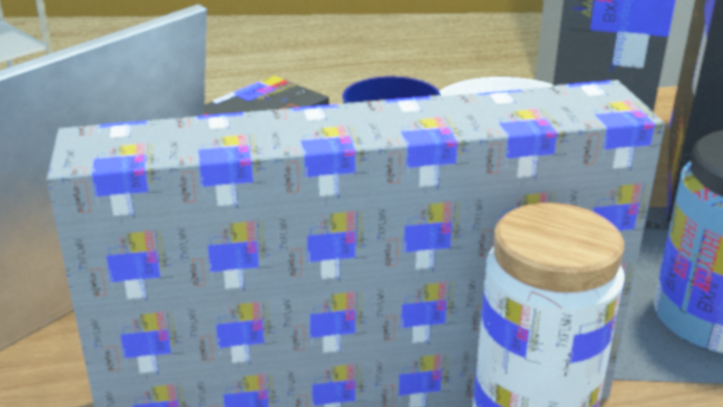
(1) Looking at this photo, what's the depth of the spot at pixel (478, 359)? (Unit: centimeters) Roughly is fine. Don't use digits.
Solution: forty-seven centimetres
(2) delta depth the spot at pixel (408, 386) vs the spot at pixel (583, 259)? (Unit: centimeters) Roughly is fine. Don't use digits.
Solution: ten centimetres
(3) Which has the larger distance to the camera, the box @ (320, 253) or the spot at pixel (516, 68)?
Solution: the spot at pixel (516, 68)
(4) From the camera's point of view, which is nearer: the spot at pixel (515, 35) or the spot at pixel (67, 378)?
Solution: the spot at pixel (67, 378)
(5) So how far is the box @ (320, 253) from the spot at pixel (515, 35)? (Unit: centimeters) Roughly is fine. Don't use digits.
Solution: two hundred forty-four centimetres
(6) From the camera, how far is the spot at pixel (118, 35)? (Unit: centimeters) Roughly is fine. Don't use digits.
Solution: fifty-three centimetres
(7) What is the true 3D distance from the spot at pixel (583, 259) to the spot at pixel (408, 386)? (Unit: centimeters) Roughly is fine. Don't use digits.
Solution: fifteen centimetres
